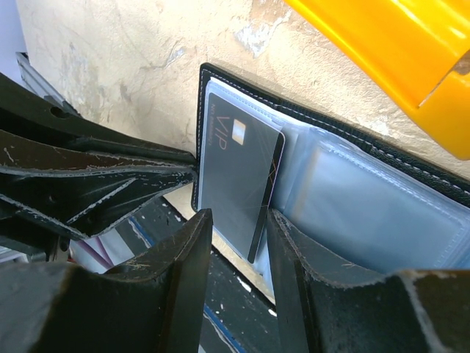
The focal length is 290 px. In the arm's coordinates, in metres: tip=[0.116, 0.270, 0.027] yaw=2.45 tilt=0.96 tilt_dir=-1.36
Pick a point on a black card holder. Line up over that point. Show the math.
Black card holder: pixel (444, 182)
Going straight down, the gripper lands at: (251, 210)
Error right in the image ≈ 0.081 m
Error up in the image ≈ 0.037 m
Image right, in the arm's axes = (cos(yaw), sin(yaw)) = (cos(2.45), sin(2.45)) = (-0.770, 0.638)
Image up, in the arm's axes = (-sin(yaw), cos(yaw)) = (-0.638, -0.770)
Move = error right × image right + error up × image up = 0.081 × (-0.770, 0.638) + 0.037 × (-0.638, -0.770) = (-0.086, 0.023) m
Goal = tip + move = (0.116, 0.270) + (-0.086, 0.023) = (0.030, 0.293) m
Length of the move = √((-0.086)² + 0.023²) = 0.089 m
Already lined up (within 0.02 m)? 0.089 ≥ 0.02, so no
